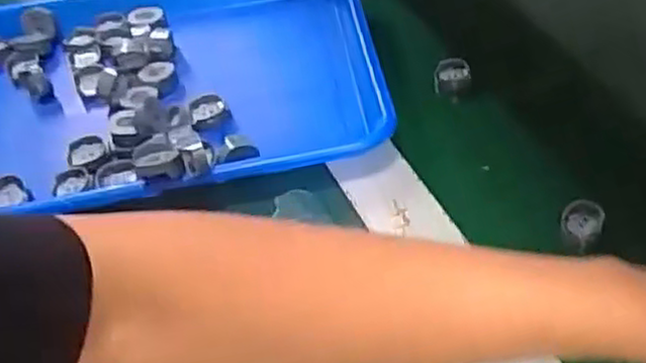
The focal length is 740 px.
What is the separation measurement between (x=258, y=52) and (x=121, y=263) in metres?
0.359

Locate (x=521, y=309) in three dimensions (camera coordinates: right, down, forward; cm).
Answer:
(8.8, 5.7, 32.2)

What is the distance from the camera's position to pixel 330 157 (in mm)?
517

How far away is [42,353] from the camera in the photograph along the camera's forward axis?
0.287 meters

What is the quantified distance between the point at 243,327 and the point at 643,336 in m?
0.175

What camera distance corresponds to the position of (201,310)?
31.5cm

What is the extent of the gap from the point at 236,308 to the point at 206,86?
32.7 centimetres

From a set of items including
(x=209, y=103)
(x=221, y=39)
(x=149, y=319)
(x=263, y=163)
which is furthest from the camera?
(x=221, y=39)

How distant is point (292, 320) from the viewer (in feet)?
1.044

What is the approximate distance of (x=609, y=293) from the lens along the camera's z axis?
32.2 cm

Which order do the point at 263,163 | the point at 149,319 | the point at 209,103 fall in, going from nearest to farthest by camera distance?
1. the point at 149,319
2. the point at 263,163
3. the point at 209,103

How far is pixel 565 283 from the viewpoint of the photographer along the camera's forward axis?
12.74 inches

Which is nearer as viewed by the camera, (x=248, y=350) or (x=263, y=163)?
(x=248, y=350)

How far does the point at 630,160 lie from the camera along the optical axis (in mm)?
1108

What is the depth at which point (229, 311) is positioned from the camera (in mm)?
316

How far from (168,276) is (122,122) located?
0.867ft

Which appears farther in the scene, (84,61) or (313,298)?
(84,61)

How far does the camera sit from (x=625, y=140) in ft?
3.649

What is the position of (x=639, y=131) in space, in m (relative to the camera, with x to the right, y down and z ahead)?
(0.499, -0.077, 1.104)

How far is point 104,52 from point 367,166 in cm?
25.0

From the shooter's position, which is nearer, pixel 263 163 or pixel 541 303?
pixel 541 303

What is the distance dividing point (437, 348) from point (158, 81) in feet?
1.162

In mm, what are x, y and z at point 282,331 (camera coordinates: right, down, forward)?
(-15, 62, 319)
